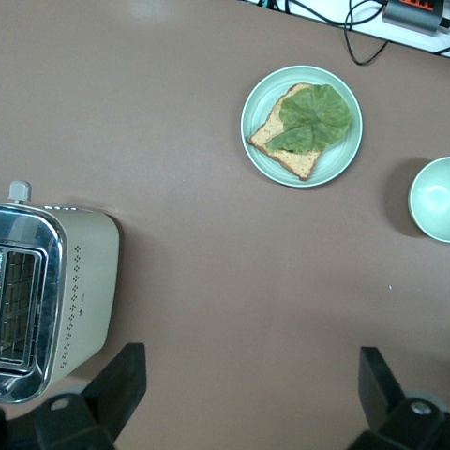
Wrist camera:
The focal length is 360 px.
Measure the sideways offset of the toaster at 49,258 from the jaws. 271 mm left, more or less.
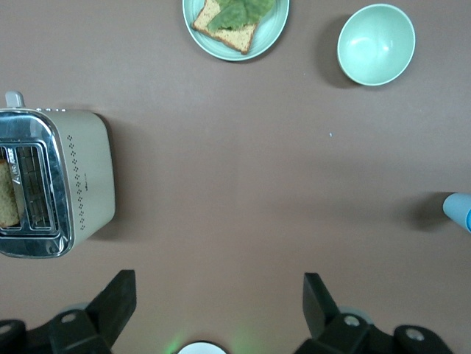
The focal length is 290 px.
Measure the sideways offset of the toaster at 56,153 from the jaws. 275 mm left, more or less.
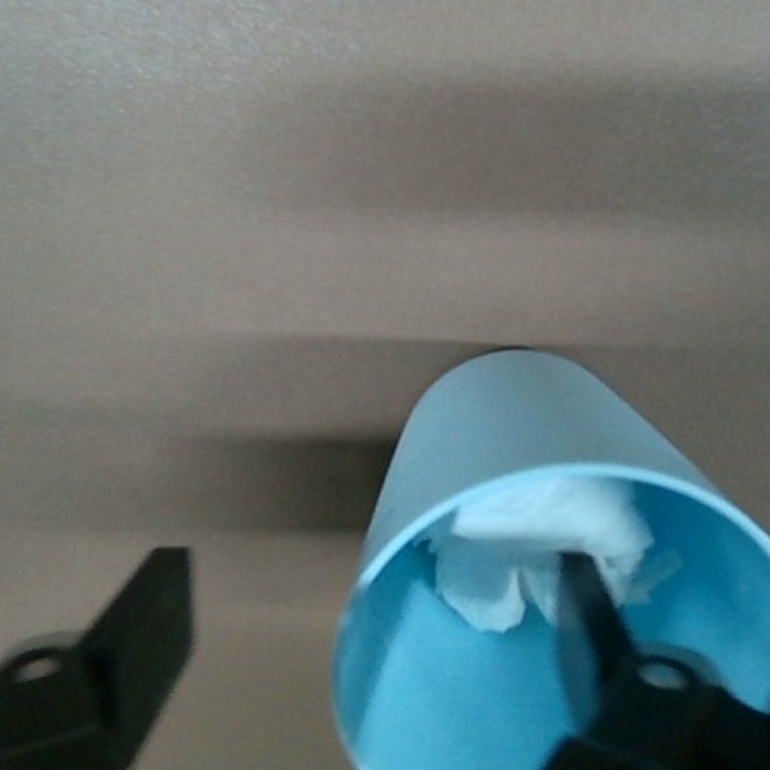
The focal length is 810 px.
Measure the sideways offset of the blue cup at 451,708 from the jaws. 16 mm right, more or less.
